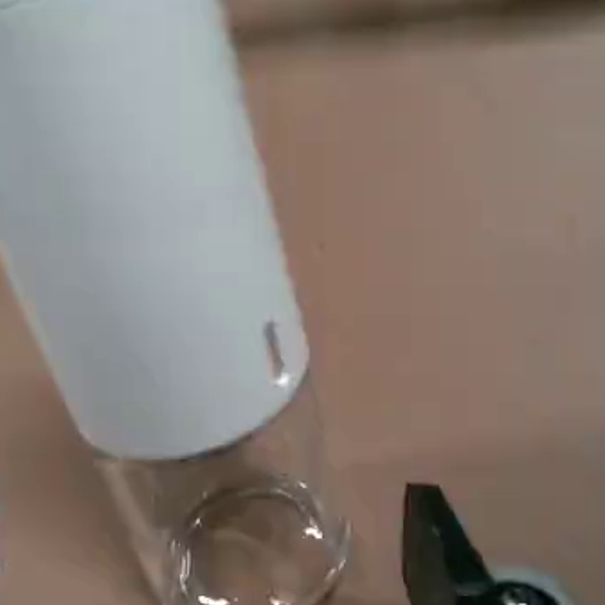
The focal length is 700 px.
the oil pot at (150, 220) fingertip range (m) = 0.066
